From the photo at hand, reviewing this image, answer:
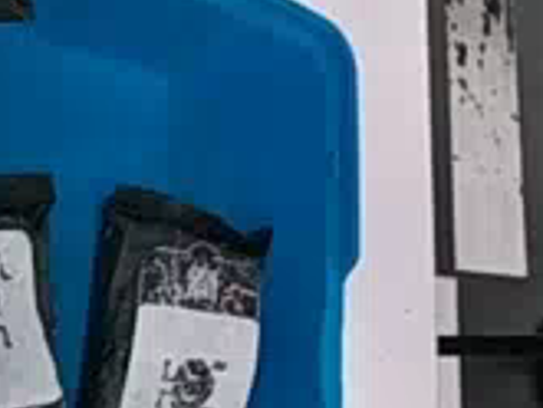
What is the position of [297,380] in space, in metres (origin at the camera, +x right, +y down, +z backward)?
(0.012, 0.083, -0.332)

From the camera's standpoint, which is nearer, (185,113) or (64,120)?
(64,120)

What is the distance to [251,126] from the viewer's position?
0.365 metres

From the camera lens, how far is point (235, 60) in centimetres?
35.1

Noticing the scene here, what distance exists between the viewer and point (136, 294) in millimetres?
290

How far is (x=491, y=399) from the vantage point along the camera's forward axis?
78.12 inches

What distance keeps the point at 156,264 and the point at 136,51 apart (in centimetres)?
10.9

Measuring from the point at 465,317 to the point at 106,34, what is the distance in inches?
68.32

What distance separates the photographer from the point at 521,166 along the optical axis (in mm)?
2235

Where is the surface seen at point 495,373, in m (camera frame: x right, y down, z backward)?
(0.643, 0.488, -2.015)

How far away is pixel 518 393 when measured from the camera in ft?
6.834

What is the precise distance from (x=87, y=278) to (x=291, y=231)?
0.319 feet

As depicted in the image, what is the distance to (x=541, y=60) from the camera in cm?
243.0

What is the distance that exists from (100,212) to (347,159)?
0.390 feet

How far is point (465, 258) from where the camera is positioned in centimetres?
194.5

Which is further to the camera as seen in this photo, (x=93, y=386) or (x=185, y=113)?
(x=185, y=113)

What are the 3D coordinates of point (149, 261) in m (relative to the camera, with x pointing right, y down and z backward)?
(-0.049, 0.024, -0.293)

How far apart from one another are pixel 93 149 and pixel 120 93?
32 mm

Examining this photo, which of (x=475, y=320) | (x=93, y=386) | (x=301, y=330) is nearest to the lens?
(x=93, y=386)

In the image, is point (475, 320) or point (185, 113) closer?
point (185, 113)

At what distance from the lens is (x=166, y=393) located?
0.295 meters

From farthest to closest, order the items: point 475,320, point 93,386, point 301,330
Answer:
1. point 475,320
2. point 301,330
3. point 93,386

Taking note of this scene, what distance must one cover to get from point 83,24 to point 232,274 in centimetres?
12.7
